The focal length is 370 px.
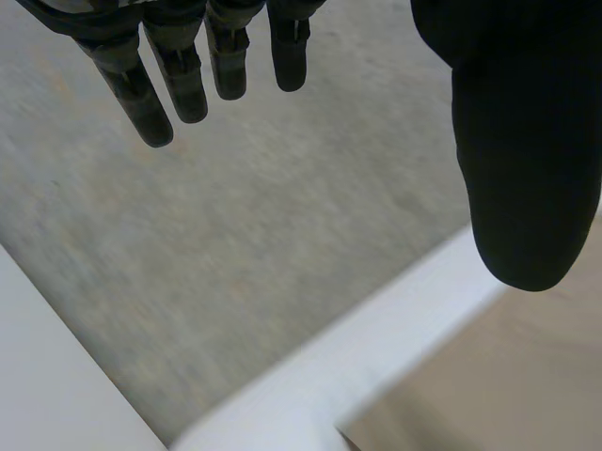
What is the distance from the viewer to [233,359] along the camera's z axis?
0.650 m

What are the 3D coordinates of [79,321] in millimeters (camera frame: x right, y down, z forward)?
(-374, 157, 616)

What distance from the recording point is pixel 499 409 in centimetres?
34.7

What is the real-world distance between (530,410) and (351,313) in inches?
13.78

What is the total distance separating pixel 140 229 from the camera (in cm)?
61.7

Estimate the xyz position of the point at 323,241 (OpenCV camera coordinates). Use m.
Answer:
(0.038, 0.024, 0.657)

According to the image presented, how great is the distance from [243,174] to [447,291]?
1.231 feet

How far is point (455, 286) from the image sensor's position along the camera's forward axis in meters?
0.537

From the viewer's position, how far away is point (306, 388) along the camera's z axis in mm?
532

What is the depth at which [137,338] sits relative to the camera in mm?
629

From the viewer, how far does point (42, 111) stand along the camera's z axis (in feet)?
1.920

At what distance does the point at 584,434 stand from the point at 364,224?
0.423m

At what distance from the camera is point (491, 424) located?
33.9 centimetres

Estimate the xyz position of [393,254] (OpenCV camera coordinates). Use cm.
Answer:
(16.7, 4.7, 67.4)

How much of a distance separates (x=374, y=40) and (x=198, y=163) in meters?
0.374

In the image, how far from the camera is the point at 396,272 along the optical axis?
2.216 feet

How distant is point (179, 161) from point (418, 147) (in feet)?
1.378

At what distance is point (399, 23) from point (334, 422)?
0.644 meters
